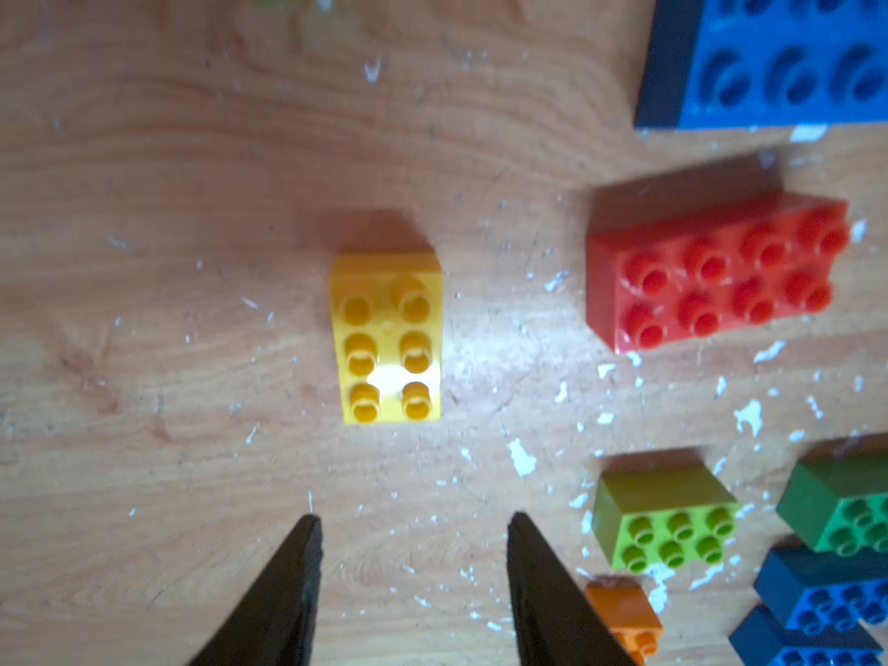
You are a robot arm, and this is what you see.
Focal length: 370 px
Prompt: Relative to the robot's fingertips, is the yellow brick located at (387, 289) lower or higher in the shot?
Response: Higher.

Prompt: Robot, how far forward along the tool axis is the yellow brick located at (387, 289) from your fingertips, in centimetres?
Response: 3.4 cm.

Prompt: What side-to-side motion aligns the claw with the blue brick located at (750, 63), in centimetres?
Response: Right 7.8 cm.

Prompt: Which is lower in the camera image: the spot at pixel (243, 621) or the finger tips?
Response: The spot at pixel (243, 621).

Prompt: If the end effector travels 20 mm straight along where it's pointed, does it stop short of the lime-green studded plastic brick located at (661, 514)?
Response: Yep.

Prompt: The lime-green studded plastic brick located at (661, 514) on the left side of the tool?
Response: Nope.

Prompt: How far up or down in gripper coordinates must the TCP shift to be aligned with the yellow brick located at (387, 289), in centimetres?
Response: Up 4.9 cm.

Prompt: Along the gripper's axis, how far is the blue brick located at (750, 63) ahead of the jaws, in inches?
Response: 1.6 in.

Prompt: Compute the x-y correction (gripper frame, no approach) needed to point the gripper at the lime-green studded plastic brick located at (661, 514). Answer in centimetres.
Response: Right 10.1 cm; down 4.5 cm.

